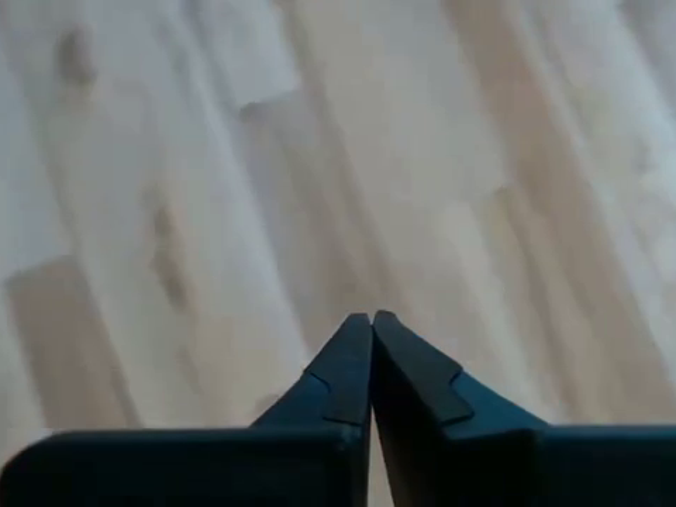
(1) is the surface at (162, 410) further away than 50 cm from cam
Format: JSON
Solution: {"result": false}
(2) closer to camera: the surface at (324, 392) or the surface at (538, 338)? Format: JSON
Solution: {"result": "surface at (324, 392)"}
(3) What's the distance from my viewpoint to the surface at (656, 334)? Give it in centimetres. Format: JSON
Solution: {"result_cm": 22.9}
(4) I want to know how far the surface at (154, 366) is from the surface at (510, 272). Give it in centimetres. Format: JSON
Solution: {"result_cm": 18.3}
